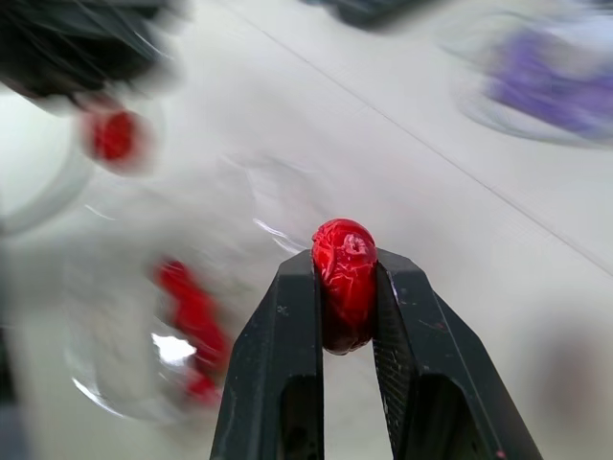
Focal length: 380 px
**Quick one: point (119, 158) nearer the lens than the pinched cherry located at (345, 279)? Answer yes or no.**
No.

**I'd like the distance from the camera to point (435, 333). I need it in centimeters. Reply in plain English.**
In camera coordinates, point (435, 333) has a depth of 6.3 cm.

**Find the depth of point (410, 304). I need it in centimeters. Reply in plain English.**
Point (410, 304) appears at a camera distance of 6.8 cm.

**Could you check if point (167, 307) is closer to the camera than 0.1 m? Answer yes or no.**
No.

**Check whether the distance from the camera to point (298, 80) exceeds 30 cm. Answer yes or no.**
Yes.

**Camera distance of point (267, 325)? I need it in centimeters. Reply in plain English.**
Along the camera's viewing axis, point (267, 325) is 6.6 cm out.

